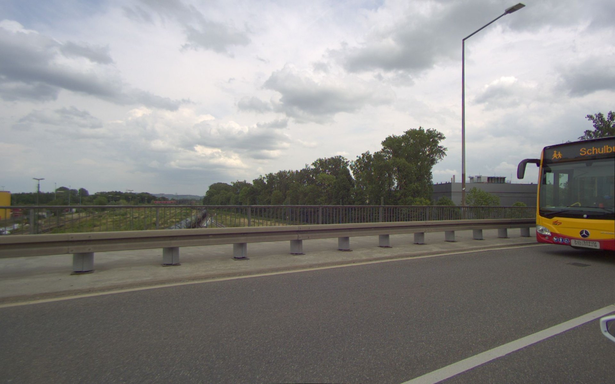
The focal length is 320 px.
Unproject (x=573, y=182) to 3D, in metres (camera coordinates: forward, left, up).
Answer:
(10.04, -8.38, 0.37)

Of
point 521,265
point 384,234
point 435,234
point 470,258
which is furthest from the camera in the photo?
point 435,234

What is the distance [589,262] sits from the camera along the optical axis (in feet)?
23.1

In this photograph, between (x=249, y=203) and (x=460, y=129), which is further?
(x=460, y=129)

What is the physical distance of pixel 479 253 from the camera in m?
7.81

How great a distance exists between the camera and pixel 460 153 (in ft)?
47.6

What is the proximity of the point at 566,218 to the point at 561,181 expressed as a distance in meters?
1.57

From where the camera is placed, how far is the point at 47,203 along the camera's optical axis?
701 centimetres

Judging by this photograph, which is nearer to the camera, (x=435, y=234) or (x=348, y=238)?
(x=348, y=238)

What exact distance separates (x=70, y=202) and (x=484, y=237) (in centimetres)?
1160

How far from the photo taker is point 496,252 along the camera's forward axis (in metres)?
8.11

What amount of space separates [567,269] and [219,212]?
831 cm

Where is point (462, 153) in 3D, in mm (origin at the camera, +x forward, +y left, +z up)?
(14632, -7095, 1831)

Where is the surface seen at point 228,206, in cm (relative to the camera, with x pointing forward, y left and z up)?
(917, 236, -35)

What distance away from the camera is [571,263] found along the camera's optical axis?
702 centimetres

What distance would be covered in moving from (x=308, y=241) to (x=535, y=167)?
6.75 meters

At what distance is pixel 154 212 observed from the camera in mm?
8224

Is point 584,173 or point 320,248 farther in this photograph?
point 584,173

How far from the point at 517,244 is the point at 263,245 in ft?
24.5

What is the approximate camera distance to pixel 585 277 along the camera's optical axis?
5737 millimetres

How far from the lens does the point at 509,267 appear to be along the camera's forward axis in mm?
6380

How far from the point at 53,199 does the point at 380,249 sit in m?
7.55

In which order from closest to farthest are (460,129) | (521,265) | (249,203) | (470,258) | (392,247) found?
(521,265)
(470,258)
(392,247)
(249,203)
(460,129)
